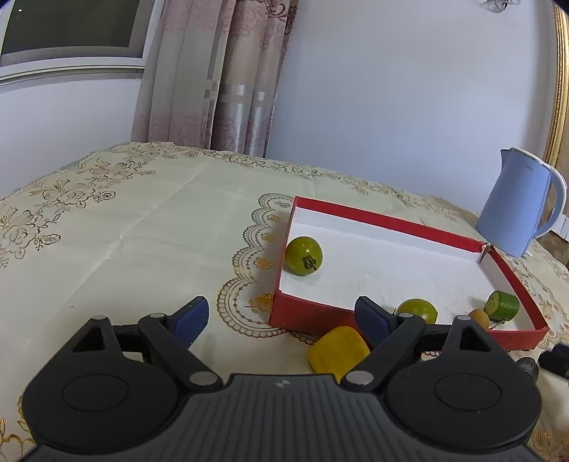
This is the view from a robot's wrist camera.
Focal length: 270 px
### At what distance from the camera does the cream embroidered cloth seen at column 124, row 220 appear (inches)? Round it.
10 inches

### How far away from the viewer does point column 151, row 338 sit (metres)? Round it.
0.08 metres

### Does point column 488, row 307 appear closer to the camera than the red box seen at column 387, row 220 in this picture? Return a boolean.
true

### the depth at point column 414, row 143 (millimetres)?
1008 millimetres

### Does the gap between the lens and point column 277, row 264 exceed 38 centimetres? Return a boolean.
false

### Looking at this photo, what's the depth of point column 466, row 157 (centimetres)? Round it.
91 centimetres

